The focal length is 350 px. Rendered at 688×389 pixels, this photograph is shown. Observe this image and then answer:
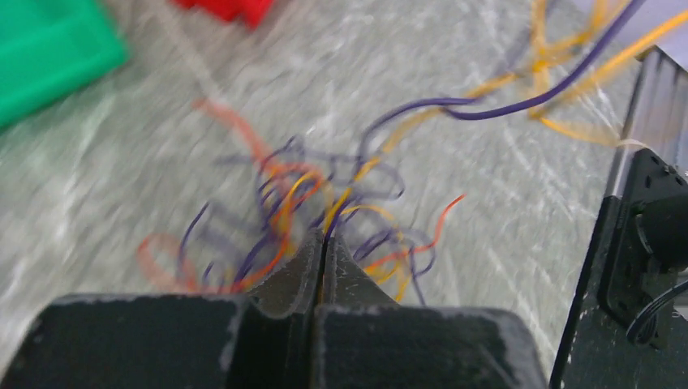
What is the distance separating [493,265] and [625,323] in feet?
0.430

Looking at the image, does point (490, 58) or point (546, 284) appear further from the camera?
point (490, 58)

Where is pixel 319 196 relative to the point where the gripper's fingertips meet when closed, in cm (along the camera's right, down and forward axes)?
(-1.0, -1.8, 9.1)

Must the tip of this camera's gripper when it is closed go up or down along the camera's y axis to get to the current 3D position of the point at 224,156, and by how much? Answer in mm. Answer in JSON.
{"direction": "up", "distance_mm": 43}

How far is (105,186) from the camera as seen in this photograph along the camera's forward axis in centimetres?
19.9

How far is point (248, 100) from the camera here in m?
0.245

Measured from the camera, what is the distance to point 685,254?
11.42 inches

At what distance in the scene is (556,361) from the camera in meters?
0.267

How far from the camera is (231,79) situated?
0.246m

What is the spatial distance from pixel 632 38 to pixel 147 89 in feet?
1.909

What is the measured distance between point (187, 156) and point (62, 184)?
67mm

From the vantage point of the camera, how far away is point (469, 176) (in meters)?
0.289

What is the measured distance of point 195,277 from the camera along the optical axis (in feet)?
0.654

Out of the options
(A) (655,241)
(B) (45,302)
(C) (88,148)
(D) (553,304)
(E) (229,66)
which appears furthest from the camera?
(A) (655,241)

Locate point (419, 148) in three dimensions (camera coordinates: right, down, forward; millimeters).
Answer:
(61, -39, 281)

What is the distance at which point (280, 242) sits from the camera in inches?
8.72

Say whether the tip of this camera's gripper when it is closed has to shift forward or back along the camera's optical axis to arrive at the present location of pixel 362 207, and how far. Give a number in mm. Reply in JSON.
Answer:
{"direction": "forward", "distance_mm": 99}

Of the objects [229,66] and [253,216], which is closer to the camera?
[253,216]

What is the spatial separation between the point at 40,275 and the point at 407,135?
0.813 ft

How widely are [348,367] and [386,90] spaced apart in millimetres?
280

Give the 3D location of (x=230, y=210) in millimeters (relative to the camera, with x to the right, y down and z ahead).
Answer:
(-70, 8, 218)

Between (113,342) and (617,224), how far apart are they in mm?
405

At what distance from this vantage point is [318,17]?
0.948ft

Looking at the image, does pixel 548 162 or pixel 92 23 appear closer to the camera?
pixel 92 23

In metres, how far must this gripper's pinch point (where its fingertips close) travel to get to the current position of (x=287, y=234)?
0.081

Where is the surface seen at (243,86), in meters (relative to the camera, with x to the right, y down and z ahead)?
(-0.070, -0.078, 0.247)

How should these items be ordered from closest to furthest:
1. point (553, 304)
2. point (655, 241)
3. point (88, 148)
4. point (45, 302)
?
point (45, 302) < point (88, 148) < point (553, 304) < point (655, 241)
